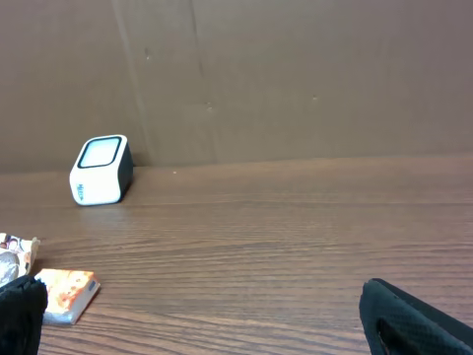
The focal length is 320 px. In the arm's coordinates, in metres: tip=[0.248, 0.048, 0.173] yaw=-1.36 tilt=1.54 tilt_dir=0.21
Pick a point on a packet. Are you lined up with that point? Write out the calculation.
Packet: pixel (2, 262)
Spot straight below the gripper: below the image
Error right in the image ≈ -0.286 m
Error up in the image ≈ 0.238 m
Image right, in the arm's axes = (cos(yaw), sin(yaw)) = (cos(-1.36), sin(-1.36)) = (0.209, -0.978)
Image up, in the arm's axes = (-sin(yaw), cos(yaw)) = (0.978, 0.209)
Move = error right * image right + error up * image up = -0.286 * (0.209, -0.978) + 0.238 * (0.978, 0.209) = (0.173, 0.329) m
Goal = tip + move = (0.248, 0.048) + (0.173, 0.329) = (0.421, 0.377) m
Length of the move = sqrt(0.173^2 + 0.329^2) = 0.372 m
Lined up (within 0.02 m)? 0.372 >= 0.02, so no
